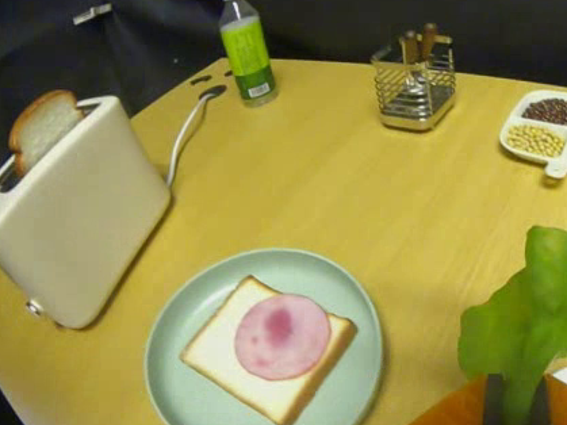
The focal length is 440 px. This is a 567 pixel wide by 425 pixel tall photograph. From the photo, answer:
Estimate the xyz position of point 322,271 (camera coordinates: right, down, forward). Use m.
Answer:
(0.031, 0.054, 0.360)

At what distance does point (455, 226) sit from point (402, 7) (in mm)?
469

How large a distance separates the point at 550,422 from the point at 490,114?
0.50m

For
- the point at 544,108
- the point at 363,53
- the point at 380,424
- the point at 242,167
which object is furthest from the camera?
the point at 363,53

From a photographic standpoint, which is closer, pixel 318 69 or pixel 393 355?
pixel 393 355

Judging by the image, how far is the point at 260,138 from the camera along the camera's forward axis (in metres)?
0.63

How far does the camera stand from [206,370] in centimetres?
32.3

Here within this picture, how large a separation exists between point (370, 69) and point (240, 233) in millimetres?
417

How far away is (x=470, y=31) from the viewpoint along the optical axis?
0.60 metres

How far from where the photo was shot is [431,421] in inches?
4.32

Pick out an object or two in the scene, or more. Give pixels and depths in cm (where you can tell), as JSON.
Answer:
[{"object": "green-labelled bottle", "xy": [246, 48], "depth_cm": 63.9}, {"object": "cream toaster", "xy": [76, 224]}, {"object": "wire holder", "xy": [416, 85]}, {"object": "pale green plate", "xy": [192, 402], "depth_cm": 32.7}]

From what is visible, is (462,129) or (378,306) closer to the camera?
(378,306)

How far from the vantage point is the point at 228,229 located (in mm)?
492

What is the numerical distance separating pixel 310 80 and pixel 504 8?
346mm

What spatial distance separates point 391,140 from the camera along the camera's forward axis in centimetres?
52.3

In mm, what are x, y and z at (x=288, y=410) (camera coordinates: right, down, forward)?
(-12, 150, 282)

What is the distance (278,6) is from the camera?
2.575 feet

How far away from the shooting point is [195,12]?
928mm
